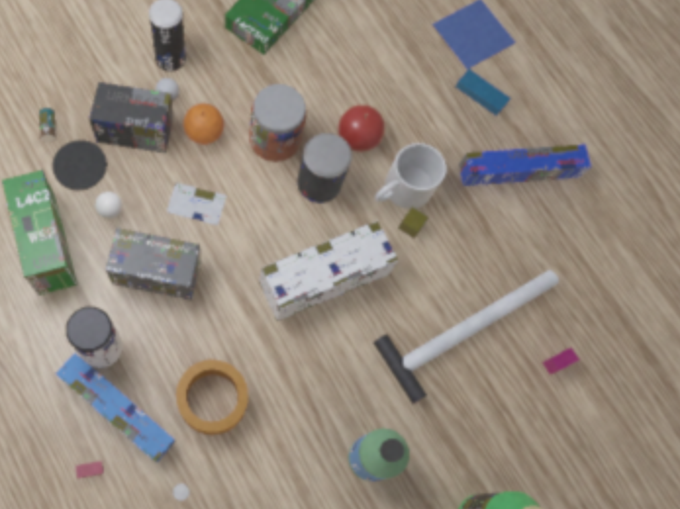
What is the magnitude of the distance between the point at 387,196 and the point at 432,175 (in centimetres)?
8.7

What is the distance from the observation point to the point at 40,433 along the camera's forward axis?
3.545 ft

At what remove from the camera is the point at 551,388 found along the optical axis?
1.225m

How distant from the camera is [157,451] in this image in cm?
106.5

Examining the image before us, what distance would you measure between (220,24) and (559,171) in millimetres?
625

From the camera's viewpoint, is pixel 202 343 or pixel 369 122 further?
pixel 369 122

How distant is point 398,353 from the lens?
1181 millimetres

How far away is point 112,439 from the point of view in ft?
3.592

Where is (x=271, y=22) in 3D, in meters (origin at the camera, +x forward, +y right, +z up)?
(1.323, -0.118, 0.395)

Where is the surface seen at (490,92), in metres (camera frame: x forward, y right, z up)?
(1.360, 0.251, 0.272)

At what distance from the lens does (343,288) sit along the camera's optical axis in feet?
3.906

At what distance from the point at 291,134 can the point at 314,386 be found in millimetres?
391

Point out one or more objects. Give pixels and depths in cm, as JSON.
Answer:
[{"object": "block", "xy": [483, 92], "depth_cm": 135.8}, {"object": "box", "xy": [116, 408], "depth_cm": 107.6}, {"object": "can", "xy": [95, 337], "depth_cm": 102.0}]

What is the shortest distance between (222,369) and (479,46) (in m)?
0.737

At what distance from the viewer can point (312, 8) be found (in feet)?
4.560

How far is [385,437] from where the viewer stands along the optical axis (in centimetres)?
103.1
